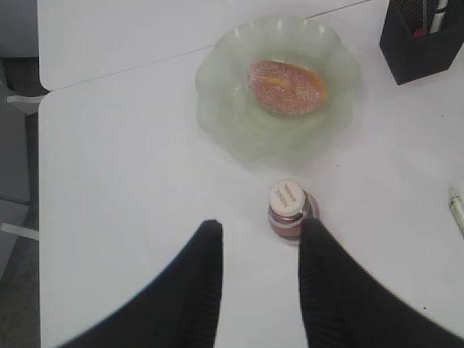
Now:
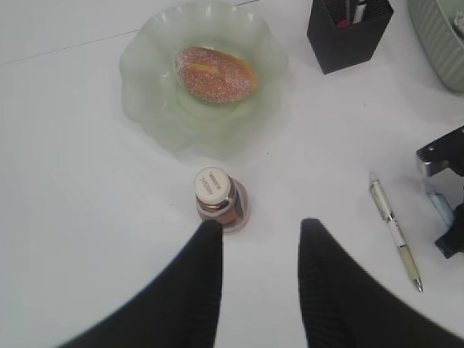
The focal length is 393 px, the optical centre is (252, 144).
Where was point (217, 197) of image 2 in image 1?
[292, 210]
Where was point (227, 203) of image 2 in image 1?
[301, 215]
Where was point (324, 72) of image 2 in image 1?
[399, 82]
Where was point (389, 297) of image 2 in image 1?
on the gripper
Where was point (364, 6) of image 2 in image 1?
[442, 14]
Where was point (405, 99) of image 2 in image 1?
out of view
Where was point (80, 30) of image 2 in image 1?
[159, 47]
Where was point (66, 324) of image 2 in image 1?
hidden
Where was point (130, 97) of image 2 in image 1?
[205, 110]
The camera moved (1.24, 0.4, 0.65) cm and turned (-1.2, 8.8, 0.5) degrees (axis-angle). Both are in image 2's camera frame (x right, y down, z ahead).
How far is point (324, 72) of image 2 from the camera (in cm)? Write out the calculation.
In image 1: (399, 82)
Lens distortion: small
Corrected for the turn = (399, 82) rotated by (1.2, -8.8, -0.5) degrees = (333, 75)
Shift in x = 333 - 324 = 9 px, too small to triangulate
Depth: about 55.8 cm
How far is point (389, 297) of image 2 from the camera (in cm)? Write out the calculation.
In image 1: it moves with the camera, so can't triangulate
Depth: about 7.8 cm
